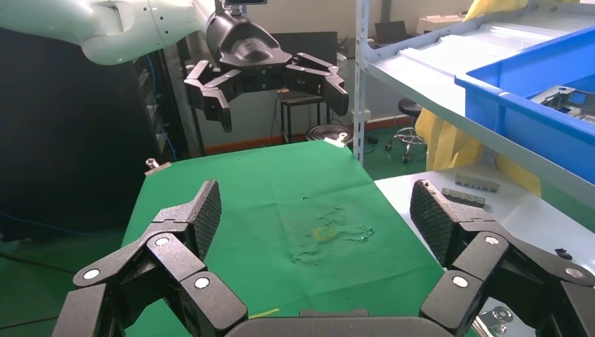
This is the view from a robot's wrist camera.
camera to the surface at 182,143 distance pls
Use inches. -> 89.1 in
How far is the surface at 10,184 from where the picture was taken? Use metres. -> 1.619 m
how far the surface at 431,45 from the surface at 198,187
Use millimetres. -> 681 mm
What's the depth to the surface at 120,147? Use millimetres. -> 1631 mm
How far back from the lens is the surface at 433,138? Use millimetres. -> 930 mm
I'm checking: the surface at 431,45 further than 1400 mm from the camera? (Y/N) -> N
